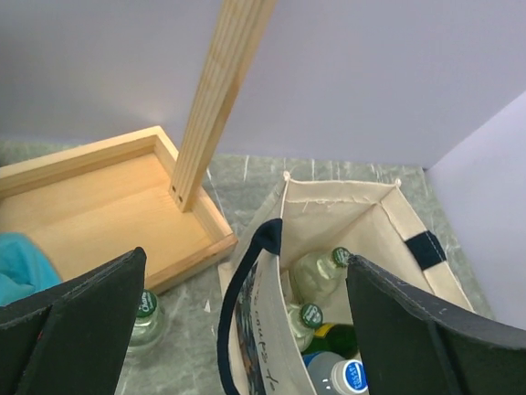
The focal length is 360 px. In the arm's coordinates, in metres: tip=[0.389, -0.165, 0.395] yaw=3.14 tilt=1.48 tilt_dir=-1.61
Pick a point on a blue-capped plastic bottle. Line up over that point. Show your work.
Blue-capped plastic bottle: at (338, 379)
Where the gripper would land: (138, 389)
Offset right in the picture ≈ 0.160 m
Offset up in the picture ≈ -0.007 m (as if seen from straight overhead; perspective puts the point's pixel above the landing spot)
Picture right, in the arm's axes = (cos(yaw), sin(yaw)) = (cos(3.14), sin(3.14)) = (-1.000, 0.002)
Picture up, in the arm's axes = (-sin(yaw), cos(yaw)) = (-0.002, -1.000)
Move = offset right × picture right + offset up × picture up = 0.160 × (-1.000, 0.002) + (-0.007) × (-0.002, -1.000) = (-0.160, 0.007) m
New position = tip + move = (0.389, -0.165) + (-0.160, 0.007) = (0.229, -0.158) m
Length of the move = √((-0.160)² + 0.007²) = 0.160 m
Lined up to begin with (within 0.02 m)? 0.160 ≥ 0.02, so no
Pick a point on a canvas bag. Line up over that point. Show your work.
Canvas bag: at (368, 218)
Where the gripper would land: (138, 389)
Offset right in the picture ≈ 0.212 m
Offset up in the picture ≈ 0.174 m
Picture right, in the arm's axes = (cos(yaw), sin(yaw)) = (cos(3.14), sin(3.14)) = (-1.000, 0.002)
Picture up, in the arm's axes = (-sin(yaw), cos(yaw)) = (-0.002, -1.000)
Move = offset right × picture right + offset up × picture up = 0.212 × (-1.000, 0.002) + 0.174 × (-0.002, -1.000) = (-0.212, -0.174) m
New position = tip + move = (0.389, -0.165) + (-0.212, -0.174) = (0.177, -0.339) m
Length of the move = √((-0.212)² + (-0.174)²) = 0.274 m
Lined up to begin with (within 0.02 m)? 0.274 ≥ 0.02, so no
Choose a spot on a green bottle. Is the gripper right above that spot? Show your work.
Green bottle: at (336, 338)
Where the gripper would land: (138, 389)
Offset right in the picture ≈ 0.205 m
Offset up in the picture ≈ 0.051 m
Picture right, in the arm's axes = (cos(yaw), sin(yaw)) = (cos(3.14), sin(3.14)) = (-1.000, 0.002)
Picture up, in the arm's axes = (-sin(yaw), cos(yaw)) = (-0.002, -1.000)
Move = offset right × picture right + offset up × picture up = 0.205 × (-1.000, 0.002) + 0.051 × (-0.002, -1.000) = (-0.205, -0.051) m
New position = tip + move = (0.389, -0.165) + (-0.205, -0.051) = (0.184, -0.216) m
Length of the move = √((-0.205)² + (-0.051)²) = 0.211 m
Lined up (within 0.02 m)? 0.211 ≥ 0.02, so no
